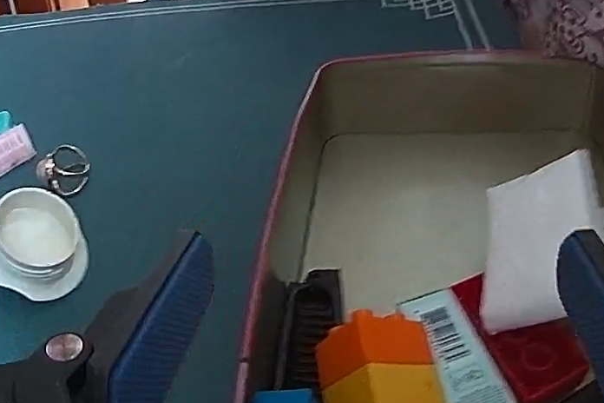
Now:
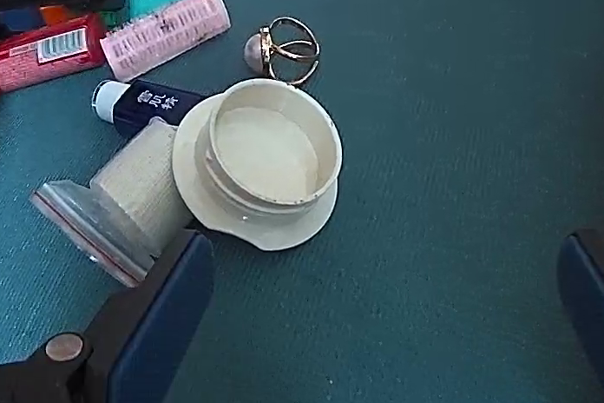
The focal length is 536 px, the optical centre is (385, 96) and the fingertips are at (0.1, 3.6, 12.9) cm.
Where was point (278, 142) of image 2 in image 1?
[38, 229]
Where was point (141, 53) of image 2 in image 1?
out of view
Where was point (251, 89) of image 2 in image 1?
[21, 196]
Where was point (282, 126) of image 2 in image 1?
[42, 219]
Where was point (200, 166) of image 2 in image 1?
out of view
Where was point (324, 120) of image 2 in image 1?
[68, 213]
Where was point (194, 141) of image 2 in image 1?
out of view
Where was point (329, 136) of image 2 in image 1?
[71, 223]
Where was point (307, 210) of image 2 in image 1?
[59, 273]
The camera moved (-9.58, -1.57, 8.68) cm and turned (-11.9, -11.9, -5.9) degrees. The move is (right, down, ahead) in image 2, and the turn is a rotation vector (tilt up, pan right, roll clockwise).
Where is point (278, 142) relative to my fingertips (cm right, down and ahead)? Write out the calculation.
Match in image 1: (38, 229)
Lens distortion: too large to triangulate
Depth ≈ 19.1 cm
Right of the camera = (x - centre x) · depth / focal length = (278 - 385) · 19.1 / 536 = -3.8 cm
Down from the camera = (y - centre y) · depth / focal length = (142 - 96) · 19.1 / 536 = 1.6 cm
From the fingertips = (right, down, depth) - fingertips = (-3.8, 1.6, 19.1) - (0.1, 3.6, 12.9) = (-3.9, -2.0, 6.2) cm
If I closed now, would that point be between the fingertips? no
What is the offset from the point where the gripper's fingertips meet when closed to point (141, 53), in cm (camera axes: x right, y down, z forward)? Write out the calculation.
Match in image 1: out of view, so can't triangulate
Depth ≈ 25.9 cm
Right of the camera ≈ -12.7 cm
Down from the camera ≈ -2.3 cm
From the fingertips = (right, down, depth) - fingertips = (-12.7, -2.3, 25.9) - (0.1, 3.6, 12.9) = (-12.8, -5.9, 13.0) cm
If I closed now, would that point be between the fingertips? no
